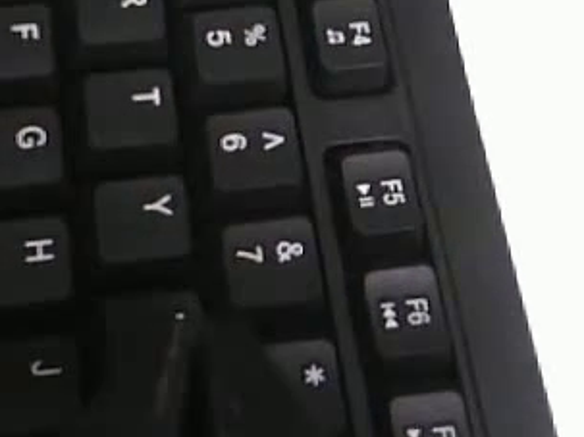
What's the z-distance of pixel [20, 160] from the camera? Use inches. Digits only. 5.7
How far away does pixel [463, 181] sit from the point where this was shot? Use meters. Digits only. 0.157
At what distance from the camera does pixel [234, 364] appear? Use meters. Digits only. 0.101
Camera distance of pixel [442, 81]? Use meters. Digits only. 0.163
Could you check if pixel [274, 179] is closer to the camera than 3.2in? No.
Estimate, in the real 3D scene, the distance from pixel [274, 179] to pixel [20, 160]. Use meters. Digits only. 0.040
